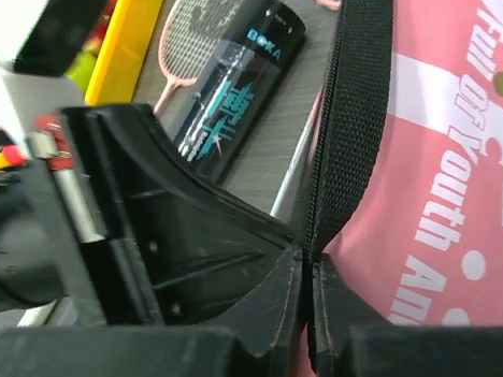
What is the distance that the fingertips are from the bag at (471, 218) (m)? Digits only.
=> 0.072
